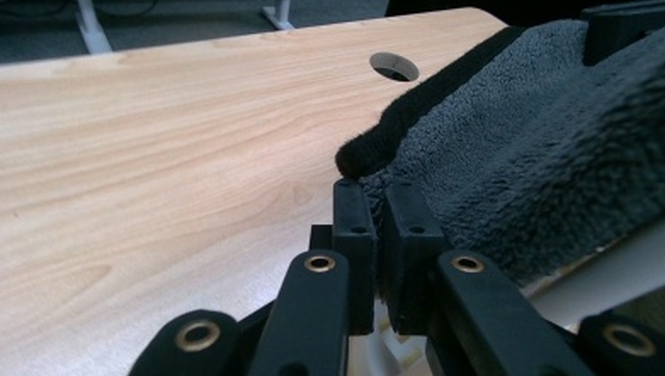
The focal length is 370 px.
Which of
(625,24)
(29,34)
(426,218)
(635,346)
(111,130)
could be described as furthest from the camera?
(29,34)

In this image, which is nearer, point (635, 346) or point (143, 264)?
point (635, 346)

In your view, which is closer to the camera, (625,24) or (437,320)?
(437,320)

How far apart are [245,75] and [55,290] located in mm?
195

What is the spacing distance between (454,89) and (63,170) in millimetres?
204

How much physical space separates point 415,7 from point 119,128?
124.1 centimetres

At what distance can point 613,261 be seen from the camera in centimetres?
7.3

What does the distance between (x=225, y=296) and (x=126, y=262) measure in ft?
0.163

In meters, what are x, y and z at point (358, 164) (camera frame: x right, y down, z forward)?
(0.007, -0.007, 0.102)

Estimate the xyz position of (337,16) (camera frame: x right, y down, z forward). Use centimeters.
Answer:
(2.7, -89.7, 191.7)

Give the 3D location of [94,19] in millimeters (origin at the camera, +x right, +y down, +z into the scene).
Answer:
(-802, -567, 1236)

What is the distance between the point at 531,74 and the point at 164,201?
0.191 m

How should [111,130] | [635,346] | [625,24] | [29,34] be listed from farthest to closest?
1. [29,34]
2. [111,130]
3. [625,24]
4. [635,346]

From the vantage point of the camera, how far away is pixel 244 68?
29.8cm

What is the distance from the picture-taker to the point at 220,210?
0.206m

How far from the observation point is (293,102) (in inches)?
11.17

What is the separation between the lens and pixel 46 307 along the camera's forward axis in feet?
0.512

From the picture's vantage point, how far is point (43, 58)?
1178mm

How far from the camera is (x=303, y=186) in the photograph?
0.231m

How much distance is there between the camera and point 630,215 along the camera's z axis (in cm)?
6.8

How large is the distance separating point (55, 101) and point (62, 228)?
101 millimetres

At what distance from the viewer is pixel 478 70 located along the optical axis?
141 millimetres

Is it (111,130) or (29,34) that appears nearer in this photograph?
(111,130)
